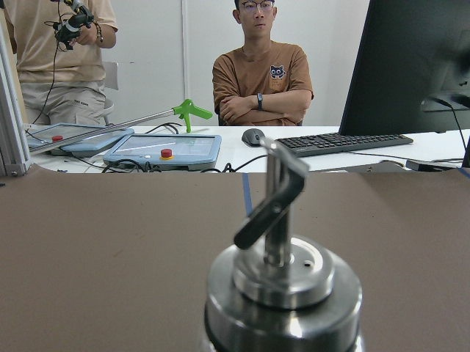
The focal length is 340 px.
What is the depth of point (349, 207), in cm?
50.5
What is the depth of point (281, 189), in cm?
10.9
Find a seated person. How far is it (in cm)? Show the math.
Position in the image: (262, 81)
Edges: (214, 63), (308, 63)
Span in pixels = 308 - 214 = 94 px
Physical span: about 42.1 cm
Distance from the camera = focal length * physical span / span in pixels = 340 * 42.1 / 94 = 152.3 cm
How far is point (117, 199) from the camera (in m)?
0.515
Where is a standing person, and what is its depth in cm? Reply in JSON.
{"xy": [62, 59], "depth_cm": 150.0}
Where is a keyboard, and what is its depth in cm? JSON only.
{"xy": [346, 141], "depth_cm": 107.1}
